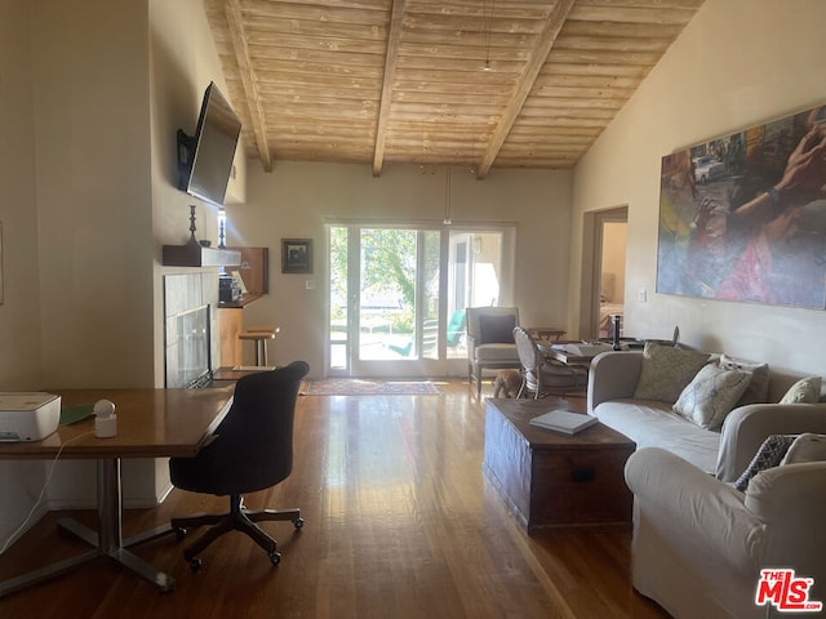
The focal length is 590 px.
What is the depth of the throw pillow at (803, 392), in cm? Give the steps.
Edge pixels: (781, 397), (820, 396)
Real size ~ 19.9 cm
Size in pixels = sqrt((820 - 781)**2 + (397 - 396)**2) = 39 px
Depth = focal length * real size / size in pixels = 590 * 19.9 / 39 = 301.1 cm
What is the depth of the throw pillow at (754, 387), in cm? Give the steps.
Edge pixels: (741, 358), (741, 405)
Real size ~ 28.4 cm
Size in pixels = 405 - 358 = 47 px
Depth = focal length * real size / size in pixels = 590 * 28.4 / 47 = 356.5 cm
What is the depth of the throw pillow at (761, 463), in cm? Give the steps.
Edge pixels: (784, 434), (743, 492)
Real size ~ 25.8 cm
Size in pixels = sqrt((784 - 743)**2 + (492 - 434)**2) = 71 px
Depth = focal length * real size / size in pixels = 590 * 25.8 / 71 = 214.4 cm
